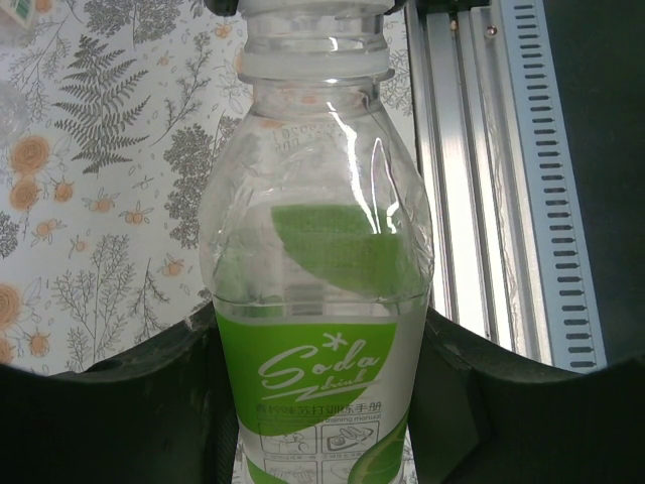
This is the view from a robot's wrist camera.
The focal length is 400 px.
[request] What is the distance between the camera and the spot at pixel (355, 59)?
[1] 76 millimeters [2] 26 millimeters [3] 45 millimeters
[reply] [1]
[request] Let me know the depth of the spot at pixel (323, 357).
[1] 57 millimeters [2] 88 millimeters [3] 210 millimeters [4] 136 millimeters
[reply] [2]
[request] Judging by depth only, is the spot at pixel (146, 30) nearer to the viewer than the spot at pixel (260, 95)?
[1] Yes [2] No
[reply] [2]
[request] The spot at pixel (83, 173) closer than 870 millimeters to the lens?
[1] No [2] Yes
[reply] [2]
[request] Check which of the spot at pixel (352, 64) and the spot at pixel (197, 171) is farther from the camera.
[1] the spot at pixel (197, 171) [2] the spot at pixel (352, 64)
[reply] [1]
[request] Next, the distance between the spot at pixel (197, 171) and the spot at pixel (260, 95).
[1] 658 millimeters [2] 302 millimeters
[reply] [2]
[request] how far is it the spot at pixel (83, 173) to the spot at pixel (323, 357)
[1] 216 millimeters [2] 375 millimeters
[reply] [2]
